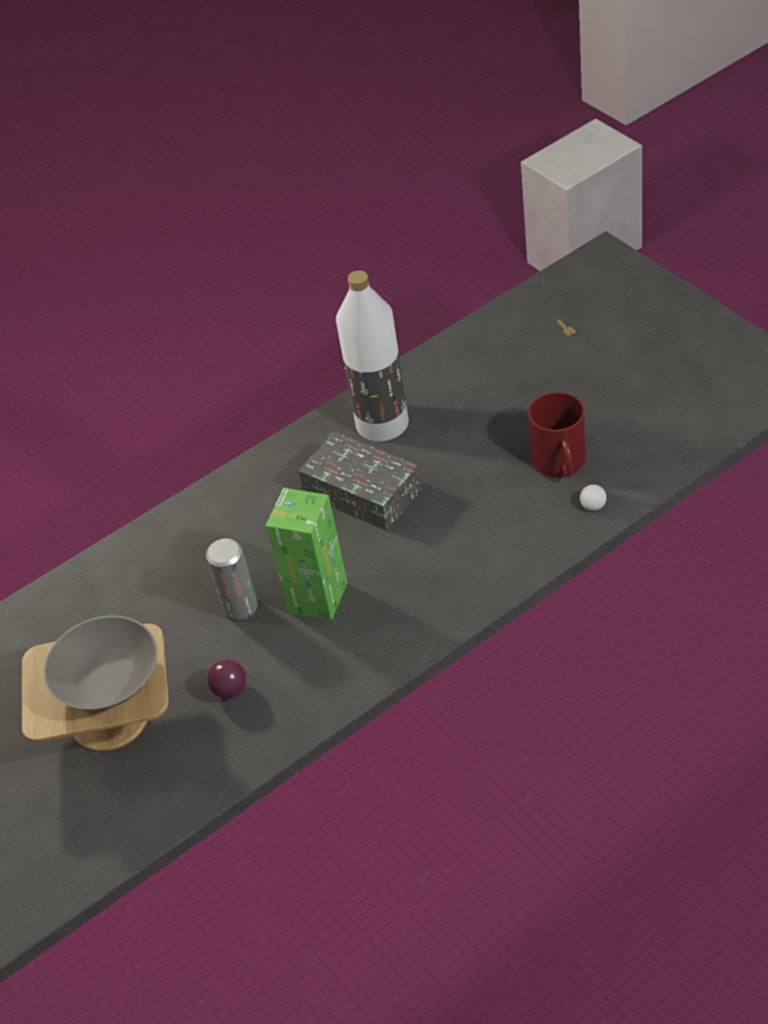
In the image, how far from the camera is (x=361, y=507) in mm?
2428

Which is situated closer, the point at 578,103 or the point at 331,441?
the point at 331,441

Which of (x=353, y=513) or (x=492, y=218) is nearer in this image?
(x=353, y=513)

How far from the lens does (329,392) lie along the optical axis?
3.862 metres

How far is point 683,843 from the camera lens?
2.920 meters

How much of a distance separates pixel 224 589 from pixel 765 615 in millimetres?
1409

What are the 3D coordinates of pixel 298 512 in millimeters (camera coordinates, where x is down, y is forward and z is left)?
(1, 2208, 121)

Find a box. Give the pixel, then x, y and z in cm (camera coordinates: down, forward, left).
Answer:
[361,480], at (-4.9, 243.0, 3.5)

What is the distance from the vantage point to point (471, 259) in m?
4.142

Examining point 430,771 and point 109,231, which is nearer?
point 430,771

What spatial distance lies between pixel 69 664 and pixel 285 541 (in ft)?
1.143

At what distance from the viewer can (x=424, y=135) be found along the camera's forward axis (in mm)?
4546

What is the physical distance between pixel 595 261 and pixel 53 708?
4.206ft

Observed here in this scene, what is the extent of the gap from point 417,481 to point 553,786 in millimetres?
866

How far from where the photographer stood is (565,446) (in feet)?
7.825

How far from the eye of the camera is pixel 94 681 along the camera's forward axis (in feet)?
7.148

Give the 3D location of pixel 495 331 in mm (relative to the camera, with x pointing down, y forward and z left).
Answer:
(-314, 2713, -194)

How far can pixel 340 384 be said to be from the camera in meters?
3.877
